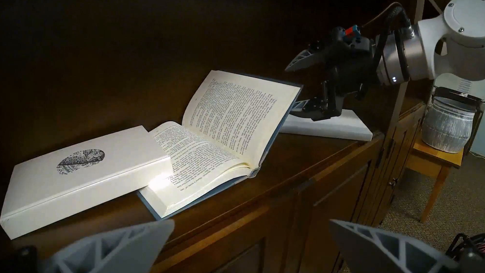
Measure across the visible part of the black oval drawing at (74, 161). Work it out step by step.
Physical size ~ 7.3 cm
Edge pixels: (56, 168), (103, 151)
Size in the image = sqrt((103 - 56)**2 + (168 - 151)**2) = 50 px
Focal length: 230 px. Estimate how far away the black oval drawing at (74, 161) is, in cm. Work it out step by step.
Distance from the camera = focal length * physical size / size in the image = 230 * 7.3 / 50 = 33.6 cm
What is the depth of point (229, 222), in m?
0.312
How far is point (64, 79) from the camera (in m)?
0.347
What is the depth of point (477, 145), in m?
2.290
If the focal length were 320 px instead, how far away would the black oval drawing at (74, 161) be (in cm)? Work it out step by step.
Distance from the camera = focal length * physical size / size in the image = 320 * 7.3 / 50 = 46.7 cm
